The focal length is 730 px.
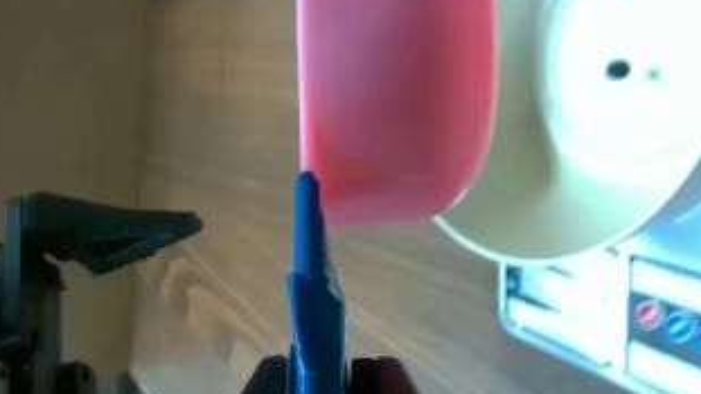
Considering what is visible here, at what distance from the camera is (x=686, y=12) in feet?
0.871

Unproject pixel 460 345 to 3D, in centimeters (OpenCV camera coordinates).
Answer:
(6.6, 8.8, 44.8)

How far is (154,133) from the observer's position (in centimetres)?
94.4

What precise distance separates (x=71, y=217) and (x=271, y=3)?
1.210 ft

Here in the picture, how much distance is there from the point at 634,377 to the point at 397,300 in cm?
19.6

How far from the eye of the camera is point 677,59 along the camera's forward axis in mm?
272

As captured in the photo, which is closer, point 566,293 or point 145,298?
point 566,293

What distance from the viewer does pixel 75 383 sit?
13.64 inches

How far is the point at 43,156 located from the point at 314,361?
36.37 inches

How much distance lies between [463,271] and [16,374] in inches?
9.70

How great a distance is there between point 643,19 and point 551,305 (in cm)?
14.7

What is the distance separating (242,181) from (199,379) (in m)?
0.244

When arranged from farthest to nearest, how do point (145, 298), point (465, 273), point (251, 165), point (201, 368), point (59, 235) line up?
1. point (145, 298)
2. point (201, 368)
3. point (251, 165)
4. point (465, 273)
5. point (59, 235)

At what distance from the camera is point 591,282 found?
33.8cm

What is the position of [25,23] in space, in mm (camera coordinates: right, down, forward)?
(-399, -213, 872)

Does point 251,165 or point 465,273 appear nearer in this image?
point 465,273

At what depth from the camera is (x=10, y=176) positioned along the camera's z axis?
0.903 m

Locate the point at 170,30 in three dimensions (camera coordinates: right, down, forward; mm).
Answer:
(-225, -208, 890)

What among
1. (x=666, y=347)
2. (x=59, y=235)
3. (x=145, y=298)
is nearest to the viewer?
(x=666, y=347)

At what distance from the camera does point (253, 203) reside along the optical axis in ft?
2.260

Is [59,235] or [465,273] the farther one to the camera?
[465,273]

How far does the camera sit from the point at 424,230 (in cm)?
47.3

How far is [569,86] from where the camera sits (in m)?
0.320
